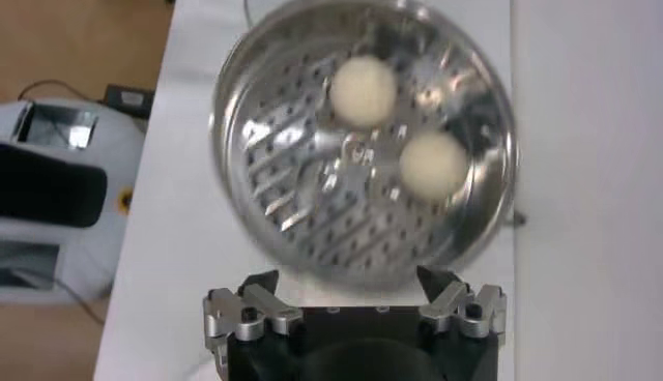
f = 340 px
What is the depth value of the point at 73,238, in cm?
88.7 cm, roughly.
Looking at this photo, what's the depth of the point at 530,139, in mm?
Its depth is about 593 mm.
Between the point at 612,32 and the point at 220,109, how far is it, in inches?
Estimated: 31.1 in.
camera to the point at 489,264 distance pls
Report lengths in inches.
It's about 21.3 in away.
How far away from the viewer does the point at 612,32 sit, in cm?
Maybe 67.0 cm.
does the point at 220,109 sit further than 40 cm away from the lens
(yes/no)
no
